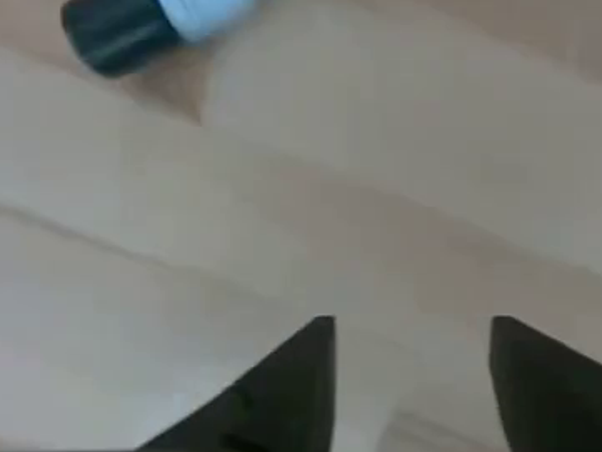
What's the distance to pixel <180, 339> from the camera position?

It's about 17.3 centimeters away.

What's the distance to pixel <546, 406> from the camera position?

It's about 7.6 centimeters away.

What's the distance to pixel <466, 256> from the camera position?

It's about 14.3 centimeters away.

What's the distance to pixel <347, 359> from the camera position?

It's about 16.3 centimeters away.

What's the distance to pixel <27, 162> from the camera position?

It's about 16.0 centimeters away.

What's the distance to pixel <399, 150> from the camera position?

It's about 13.7 centimeters away.

